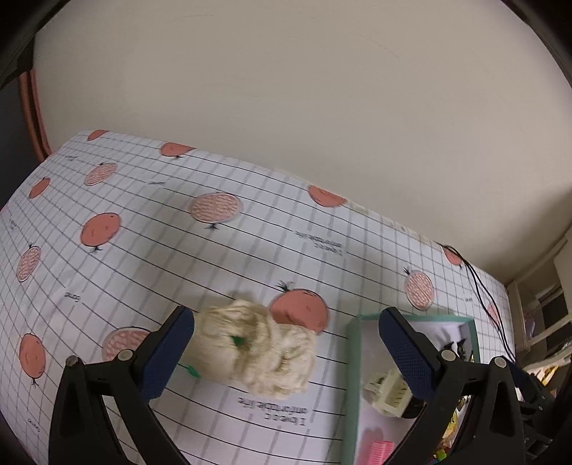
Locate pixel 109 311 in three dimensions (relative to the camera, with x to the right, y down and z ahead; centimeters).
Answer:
(-19.3, 7.2, 17.7)

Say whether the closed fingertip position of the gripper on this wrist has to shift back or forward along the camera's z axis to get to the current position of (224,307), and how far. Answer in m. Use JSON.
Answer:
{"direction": "forward", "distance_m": 0.066}

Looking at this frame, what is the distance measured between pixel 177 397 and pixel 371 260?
0.294 metres

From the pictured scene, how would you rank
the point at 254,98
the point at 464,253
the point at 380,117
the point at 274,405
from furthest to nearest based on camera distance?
the point at 464,253, the point at 254,98, the point at 380,117, the point at 274,405

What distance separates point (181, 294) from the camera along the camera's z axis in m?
0.212

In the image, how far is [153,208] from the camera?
0.267m

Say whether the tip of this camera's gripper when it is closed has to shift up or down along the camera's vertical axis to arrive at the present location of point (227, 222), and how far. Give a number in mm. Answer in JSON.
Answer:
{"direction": "up", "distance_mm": 65}

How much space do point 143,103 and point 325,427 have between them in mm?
650

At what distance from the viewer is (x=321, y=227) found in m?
0.309

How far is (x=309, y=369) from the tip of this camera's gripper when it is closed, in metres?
0.095

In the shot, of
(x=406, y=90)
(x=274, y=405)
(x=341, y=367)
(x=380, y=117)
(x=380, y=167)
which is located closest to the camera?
(x=274, y=405)

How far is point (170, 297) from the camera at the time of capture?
0.207 meters

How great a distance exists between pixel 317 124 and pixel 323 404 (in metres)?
0.391

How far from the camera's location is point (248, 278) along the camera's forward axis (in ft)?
0.795

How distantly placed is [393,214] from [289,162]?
0.233 m

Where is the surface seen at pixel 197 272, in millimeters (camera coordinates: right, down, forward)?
(-98, 30, 231)

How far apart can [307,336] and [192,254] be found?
0.158 metres

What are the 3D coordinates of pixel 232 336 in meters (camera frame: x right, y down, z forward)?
(-0.044, 0.075, 0.167)

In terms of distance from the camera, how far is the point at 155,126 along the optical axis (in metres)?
0.377

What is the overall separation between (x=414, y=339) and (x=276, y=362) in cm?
12.0

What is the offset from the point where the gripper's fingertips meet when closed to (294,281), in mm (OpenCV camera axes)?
(12, 7, 122)

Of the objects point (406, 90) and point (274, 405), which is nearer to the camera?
point (274, 405)

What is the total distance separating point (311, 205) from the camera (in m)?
0.331

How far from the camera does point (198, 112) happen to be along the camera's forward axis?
1.138 ft

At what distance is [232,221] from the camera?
0.926 ft

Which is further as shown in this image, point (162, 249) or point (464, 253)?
point (464, 253)

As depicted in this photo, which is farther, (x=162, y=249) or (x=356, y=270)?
(x=356, y=270)
